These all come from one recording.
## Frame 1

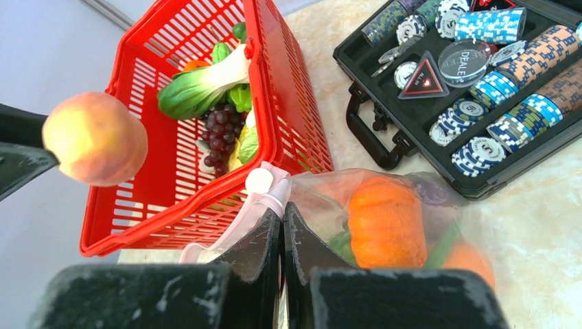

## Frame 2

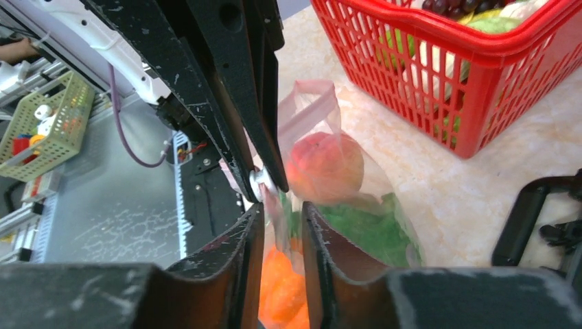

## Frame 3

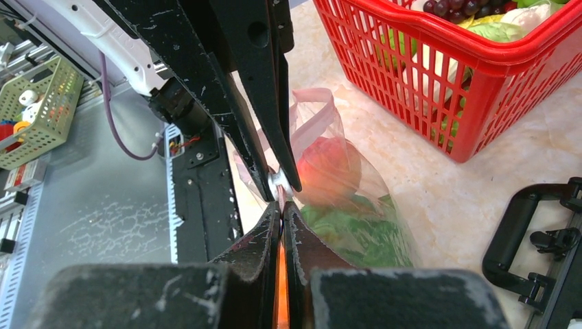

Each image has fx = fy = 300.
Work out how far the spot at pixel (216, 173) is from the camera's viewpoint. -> Approximately 550 millimeters
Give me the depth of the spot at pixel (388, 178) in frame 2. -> Approximately 442 millimeters
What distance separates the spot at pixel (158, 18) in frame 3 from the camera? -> Approximately 96 millimeters
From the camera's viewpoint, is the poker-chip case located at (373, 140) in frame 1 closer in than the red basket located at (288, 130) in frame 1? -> No
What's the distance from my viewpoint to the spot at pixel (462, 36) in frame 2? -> Approximately 219 millimeters
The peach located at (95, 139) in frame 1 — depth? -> Approximately 223 millimeters
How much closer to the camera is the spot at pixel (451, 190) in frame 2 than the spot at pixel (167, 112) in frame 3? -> 110 millimeters
